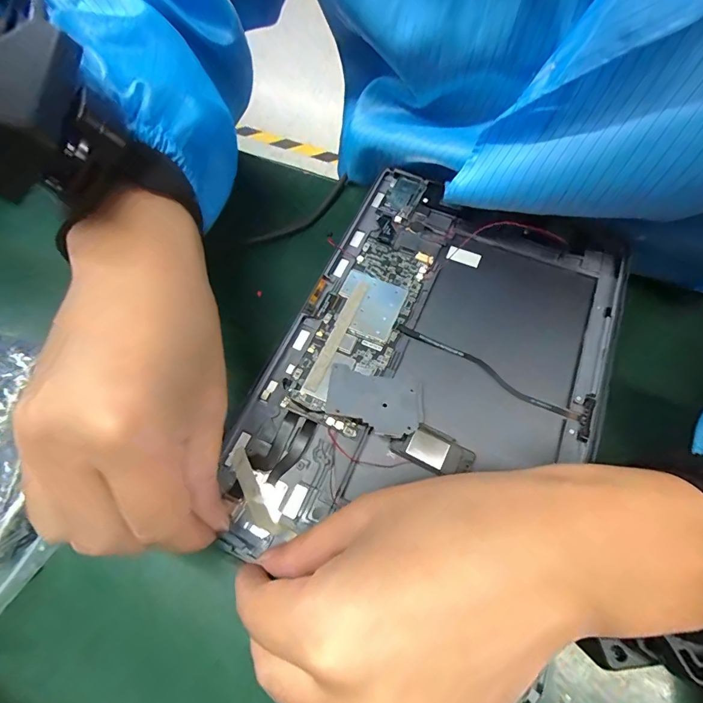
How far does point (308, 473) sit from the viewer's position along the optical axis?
198 millimetres

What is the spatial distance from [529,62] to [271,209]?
0.676 ft

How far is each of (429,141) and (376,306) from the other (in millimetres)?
111

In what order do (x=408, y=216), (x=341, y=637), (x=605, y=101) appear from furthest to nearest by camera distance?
1. (x=408, y=216)
2. (x=605, y=101)
3. (x=341, y=637)

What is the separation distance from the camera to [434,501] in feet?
0.431

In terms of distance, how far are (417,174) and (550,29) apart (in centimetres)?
10.6

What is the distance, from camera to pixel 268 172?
323 millimetres

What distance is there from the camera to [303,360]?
0.224m

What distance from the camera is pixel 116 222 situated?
164 mm

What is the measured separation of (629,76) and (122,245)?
8.88 inches

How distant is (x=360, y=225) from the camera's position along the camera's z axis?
10.46 inches

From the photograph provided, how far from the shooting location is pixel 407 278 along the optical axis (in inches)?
9.69

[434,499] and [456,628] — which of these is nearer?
[456,628]

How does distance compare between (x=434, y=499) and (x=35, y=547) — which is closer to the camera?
(x=434, y=499)

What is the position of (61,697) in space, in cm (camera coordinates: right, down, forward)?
(-13.4, 16.0, 18.6)

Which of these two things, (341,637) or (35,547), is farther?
(35,547)

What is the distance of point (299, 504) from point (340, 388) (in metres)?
0.059

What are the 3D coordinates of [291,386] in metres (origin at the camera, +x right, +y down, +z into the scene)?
(-0.032, 0.019, 0.216)

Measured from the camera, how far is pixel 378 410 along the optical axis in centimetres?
20.4

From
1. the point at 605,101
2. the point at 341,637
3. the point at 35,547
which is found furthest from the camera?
the point at 35,547

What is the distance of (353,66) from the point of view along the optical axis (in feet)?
1.006

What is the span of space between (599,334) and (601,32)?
0.140 metres

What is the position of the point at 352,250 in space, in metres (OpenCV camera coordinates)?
(0.001, -0.065, 0.258)
